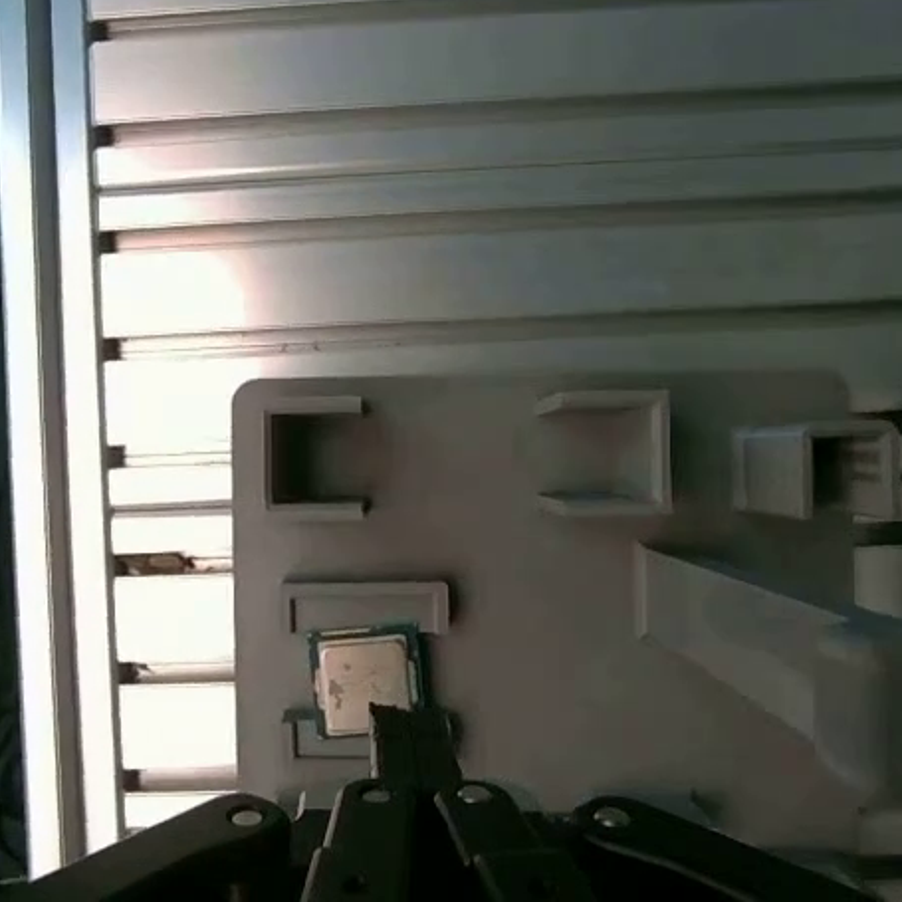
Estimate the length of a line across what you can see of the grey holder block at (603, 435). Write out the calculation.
Actual span ≈ 3.8 cm
Edges: (602, 390), (605, 517)
Apparent span = √((605 - 602)² + (517 - 390)²) = 127 px
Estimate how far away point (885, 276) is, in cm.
27.9
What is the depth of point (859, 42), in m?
0.280
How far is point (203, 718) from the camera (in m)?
0.288
